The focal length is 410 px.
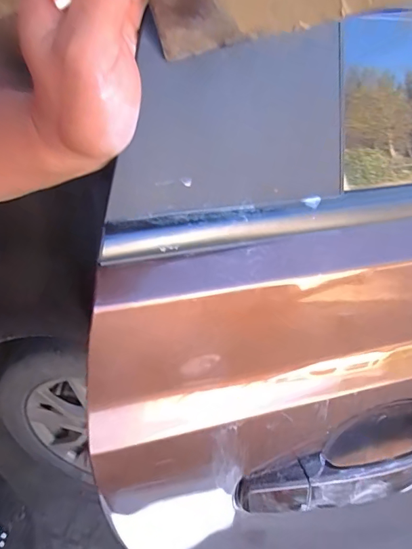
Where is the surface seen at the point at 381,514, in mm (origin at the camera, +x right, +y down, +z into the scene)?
(163, 217, 402)

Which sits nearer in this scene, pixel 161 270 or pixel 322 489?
pixel 161 270

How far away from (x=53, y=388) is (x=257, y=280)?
1.007 metres

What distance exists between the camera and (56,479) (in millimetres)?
1311

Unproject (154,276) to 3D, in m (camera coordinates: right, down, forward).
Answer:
(-0.031, -0.001, 0.261)

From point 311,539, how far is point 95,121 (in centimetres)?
39.4

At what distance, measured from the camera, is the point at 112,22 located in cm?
16.6

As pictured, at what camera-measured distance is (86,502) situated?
1302mm

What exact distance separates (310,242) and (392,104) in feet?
3.921

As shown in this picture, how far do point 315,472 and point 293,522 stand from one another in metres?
0.076

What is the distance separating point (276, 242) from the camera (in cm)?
28.2

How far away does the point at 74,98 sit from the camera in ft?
0.600

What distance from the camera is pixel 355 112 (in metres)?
1.258

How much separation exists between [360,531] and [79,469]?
110.4cm

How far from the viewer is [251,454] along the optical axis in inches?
12.37

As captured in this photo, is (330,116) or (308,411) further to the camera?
(308,411)

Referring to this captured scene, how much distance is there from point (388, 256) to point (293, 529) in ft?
0.810

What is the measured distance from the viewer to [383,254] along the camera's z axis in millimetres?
296

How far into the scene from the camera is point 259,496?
0.315 m

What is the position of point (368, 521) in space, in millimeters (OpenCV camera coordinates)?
(150, 222, 400)
